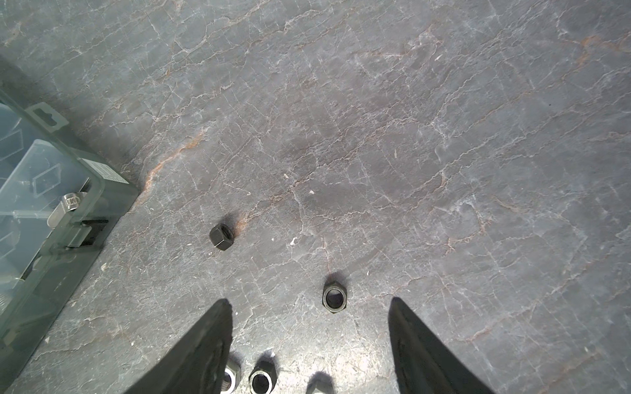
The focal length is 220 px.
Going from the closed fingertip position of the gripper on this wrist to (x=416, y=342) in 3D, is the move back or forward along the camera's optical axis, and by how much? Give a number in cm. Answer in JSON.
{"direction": "back", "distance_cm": 2.4}

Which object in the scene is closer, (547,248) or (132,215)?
(547,248)

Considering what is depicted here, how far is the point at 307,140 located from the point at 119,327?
0.836 ft

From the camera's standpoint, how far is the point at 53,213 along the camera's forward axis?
0.223m

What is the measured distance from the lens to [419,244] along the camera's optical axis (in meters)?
0.195

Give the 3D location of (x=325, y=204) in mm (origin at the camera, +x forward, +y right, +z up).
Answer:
(210, 15, -14)

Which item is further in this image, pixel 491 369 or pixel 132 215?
pixel 132 215

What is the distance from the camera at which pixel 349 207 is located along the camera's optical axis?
20.7cm

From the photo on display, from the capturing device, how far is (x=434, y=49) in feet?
0.714

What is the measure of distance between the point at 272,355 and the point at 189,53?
1.008ft

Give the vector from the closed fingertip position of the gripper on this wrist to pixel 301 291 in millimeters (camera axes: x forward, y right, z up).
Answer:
(108, -6, -38)

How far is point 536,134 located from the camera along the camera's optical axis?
0.643 feet

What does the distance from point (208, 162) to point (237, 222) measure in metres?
0.067

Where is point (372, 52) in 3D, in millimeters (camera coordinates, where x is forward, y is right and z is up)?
(225, 63, 130)

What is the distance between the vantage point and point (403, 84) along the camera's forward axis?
0.217 metres

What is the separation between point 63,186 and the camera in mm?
224

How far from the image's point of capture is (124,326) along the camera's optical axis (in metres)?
0.218

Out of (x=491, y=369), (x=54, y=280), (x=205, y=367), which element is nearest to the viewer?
(x=205, y=367)

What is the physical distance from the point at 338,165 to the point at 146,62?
252mm

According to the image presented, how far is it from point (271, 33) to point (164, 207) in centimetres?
20.9

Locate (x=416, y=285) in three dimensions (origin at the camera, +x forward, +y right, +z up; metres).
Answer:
(0.191, 0.093, -0.079)

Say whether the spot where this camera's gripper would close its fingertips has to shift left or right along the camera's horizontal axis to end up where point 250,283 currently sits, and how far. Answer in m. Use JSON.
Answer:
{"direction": "left", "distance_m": 0.055}

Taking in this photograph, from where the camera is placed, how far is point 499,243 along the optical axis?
0.188 m

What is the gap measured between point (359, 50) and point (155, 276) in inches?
11.69

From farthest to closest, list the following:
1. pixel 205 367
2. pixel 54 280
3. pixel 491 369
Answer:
pixel 54 280, pixel 491 369, pixel 205 367

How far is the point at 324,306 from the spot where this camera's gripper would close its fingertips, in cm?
10.5

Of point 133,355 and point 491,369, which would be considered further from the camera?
point 133,355
